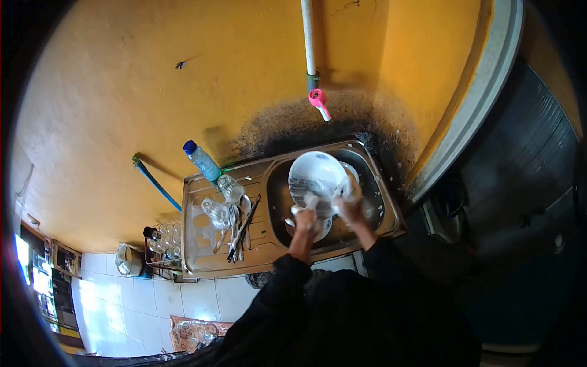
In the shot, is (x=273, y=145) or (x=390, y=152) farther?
(x=273, y=145)

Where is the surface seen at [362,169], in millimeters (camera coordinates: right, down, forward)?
(228, -59, 659)

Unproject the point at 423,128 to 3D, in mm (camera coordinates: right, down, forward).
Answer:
(279, -130, 347)

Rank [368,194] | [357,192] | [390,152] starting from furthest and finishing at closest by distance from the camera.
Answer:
[368,194] → [390,152] → [357,192]

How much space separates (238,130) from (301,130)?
0.209m

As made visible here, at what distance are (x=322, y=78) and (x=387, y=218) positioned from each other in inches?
17.74

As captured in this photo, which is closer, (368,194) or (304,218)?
(304,218)

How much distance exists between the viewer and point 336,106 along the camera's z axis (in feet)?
1.801

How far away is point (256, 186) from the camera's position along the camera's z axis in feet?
2.088

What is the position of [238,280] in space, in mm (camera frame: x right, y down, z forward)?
(-470, 722, 1248)

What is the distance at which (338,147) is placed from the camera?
0.696m

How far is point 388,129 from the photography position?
0.520 m

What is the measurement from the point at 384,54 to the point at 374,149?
1.085 feet

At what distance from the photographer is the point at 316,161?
0.491 metres

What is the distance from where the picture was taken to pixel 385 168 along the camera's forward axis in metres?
0.605

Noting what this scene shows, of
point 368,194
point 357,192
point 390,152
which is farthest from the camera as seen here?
point 368,194

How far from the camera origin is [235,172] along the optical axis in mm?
730

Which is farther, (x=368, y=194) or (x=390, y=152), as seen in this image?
(x=368, y=194)

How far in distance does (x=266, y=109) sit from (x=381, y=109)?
355 mm

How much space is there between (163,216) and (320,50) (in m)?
1.081

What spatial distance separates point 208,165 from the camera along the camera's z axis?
562 millimetres

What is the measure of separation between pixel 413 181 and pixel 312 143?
0.378 meters

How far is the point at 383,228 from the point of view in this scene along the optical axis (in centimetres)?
51.1
